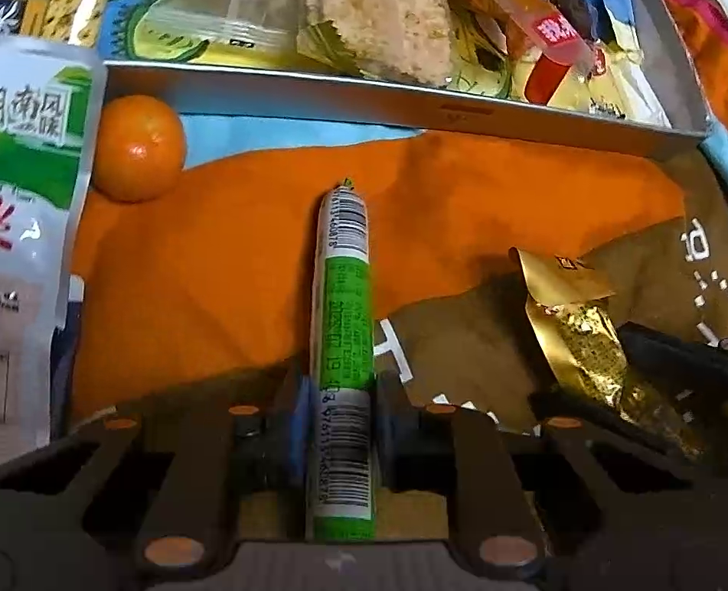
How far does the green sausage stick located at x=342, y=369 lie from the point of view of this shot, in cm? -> About 15.1 cm
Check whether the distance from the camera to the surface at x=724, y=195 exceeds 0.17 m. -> Yes
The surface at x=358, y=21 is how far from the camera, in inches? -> About 7.0 in
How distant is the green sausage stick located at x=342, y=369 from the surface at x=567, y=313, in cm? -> About 8.4 cm
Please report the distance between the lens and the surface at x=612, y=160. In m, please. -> About 0.256 m
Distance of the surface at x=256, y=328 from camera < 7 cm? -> No
